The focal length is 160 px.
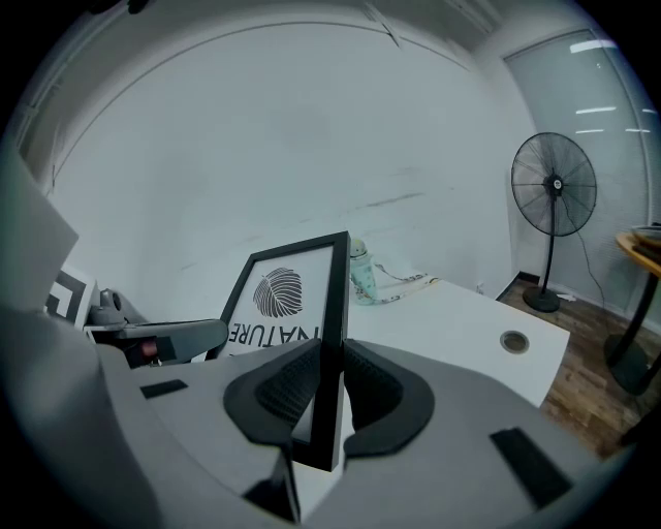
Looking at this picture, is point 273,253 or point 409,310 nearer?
point 273,253

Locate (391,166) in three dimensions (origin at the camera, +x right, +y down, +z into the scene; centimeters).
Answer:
(24.9, -39.7, 55.6)

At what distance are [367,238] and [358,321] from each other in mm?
314

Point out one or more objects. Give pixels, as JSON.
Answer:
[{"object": "standing fan", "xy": [555, 196]}]

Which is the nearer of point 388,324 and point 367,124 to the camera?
point 388,324

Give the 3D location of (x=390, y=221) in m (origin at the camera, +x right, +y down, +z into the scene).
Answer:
(0.244, -0.172, 0.601)

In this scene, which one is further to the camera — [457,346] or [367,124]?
[367,124]

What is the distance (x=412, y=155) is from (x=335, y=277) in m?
0.743

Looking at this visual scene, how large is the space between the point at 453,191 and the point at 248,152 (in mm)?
958

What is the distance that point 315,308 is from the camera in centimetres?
13.1

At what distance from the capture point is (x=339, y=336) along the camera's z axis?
0.366ft

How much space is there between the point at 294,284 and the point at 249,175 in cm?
49.9

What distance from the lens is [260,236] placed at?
0.503 metres

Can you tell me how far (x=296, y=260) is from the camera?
16.3 cm

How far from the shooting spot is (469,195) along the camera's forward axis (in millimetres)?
690

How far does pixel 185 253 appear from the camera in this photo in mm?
446

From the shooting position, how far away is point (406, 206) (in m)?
0.604

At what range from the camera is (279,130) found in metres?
0.433
